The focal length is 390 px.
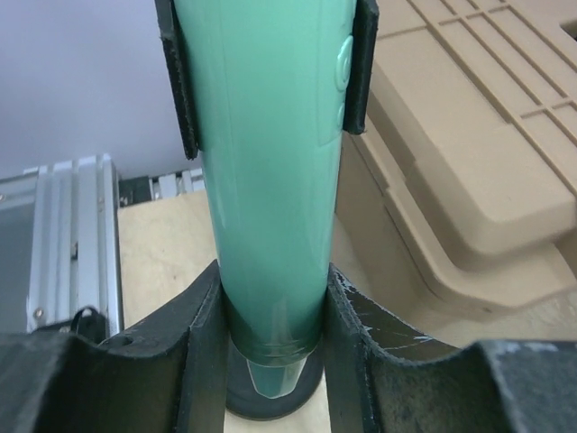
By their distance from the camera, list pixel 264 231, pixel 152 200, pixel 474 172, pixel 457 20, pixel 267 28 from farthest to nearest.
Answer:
pixel 152 200
pixel 457 20
pixel 474 172
pixel 264 231
pixel 267 28

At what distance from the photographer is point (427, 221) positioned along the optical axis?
205mm

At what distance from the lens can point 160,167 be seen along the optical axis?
50.5cm

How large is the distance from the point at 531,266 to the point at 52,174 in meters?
0.483

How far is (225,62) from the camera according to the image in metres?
0.065

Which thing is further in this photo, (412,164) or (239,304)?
(412,164)

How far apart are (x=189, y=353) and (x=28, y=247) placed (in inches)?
17.08

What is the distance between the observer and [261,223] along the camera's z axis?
0.085 meters

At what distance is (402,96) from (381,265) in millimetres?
148

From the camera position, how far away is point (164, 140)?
469 millimetres

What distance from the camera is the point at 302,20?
0.201 feet

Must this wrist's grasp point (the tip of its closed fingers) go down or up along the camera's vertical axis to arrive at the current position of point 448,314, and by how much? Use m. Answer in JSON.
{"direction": "down", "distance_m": 0.024}

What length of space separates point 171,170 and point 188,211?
96 mm

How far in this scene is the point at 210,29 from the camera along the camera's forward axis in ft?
0.205

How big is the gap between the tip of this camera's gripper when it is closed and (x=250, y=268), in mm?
55

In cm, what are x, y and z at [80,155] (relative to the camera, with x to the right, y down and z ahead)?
(-24.7, -7.2, 45.8)

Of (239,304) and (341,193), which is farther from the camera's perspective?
(341,193)

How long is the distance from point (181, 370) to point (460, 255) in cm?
16.1

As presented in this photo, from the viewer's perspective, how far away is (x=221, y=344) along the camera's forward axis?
10.1cm

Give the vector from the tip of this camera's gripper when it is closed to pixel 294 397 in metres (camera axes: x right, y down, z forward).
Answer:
(0.010, 0.122, 0.175)

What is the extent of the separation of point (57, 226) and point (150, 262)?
0.117m

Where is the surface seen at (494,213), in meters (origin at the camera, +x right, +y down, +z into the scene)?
(0.093, -0.001, 0.177)

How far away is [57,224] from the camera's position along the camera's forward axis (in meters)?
0.424

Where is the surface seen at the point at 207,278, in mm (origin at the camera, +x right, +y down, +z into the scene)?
(-25, 19, 119)

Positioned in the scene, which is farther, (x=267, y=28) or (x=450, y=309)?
(x=450, y=309)

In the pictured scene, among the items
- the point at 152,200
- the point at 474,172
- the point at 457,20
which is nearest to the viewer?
the point at 474,172

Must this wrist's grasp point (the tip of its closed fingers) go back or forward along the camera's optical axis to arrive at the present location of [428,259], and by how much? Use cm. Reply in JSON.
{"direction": "forward", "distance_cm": 5.0}
